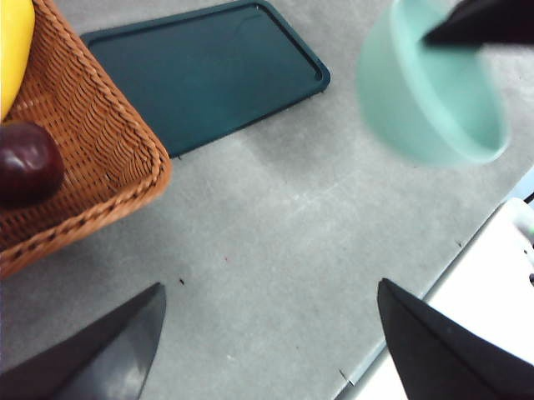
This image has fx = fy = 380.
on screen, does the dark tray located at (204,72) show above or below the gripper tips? above
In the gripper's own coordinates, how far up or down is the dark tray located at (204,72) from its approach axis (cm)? 5.6cm up
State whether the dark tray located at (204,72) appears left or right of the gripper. left
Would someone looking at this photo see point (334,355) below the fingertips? yes
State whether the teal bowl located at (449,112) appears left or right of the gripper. right
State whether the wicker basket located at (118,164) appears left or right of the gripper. left
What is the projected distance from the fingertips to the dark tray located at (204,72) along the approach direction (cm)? 34.5cm
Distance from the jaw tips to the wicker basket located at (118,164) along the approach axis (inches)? 8.0in
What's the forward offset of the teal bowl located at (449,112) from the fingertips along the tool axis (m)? 0.219m
